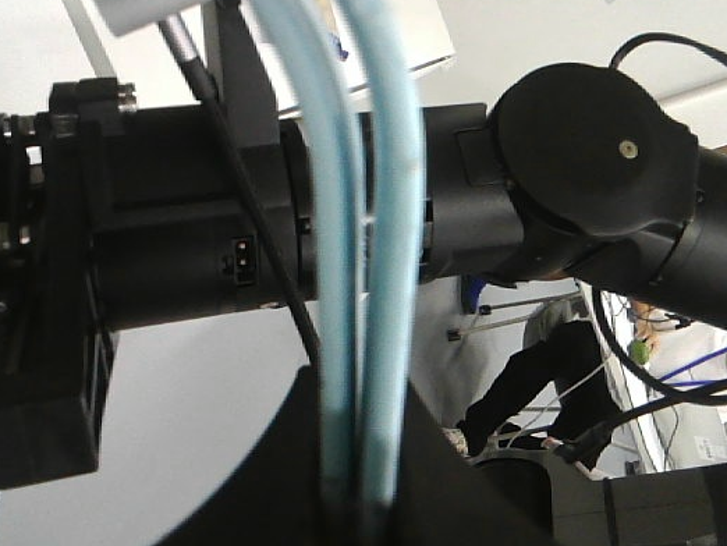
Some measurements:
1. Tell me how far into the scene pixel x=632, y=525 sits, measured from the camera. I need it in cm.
42.2 centimeters
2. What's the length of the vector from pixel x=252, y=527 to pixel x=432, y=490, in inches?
0.8 inches
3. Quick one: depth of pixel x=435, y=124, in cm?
21.4 centimeters
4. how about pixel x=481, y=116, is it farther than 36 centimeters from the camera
nope
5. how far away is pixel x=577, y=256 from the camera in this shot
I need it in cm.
22.7 centimeters
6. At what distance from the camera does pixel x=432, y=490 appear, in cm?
7.8 centimeters
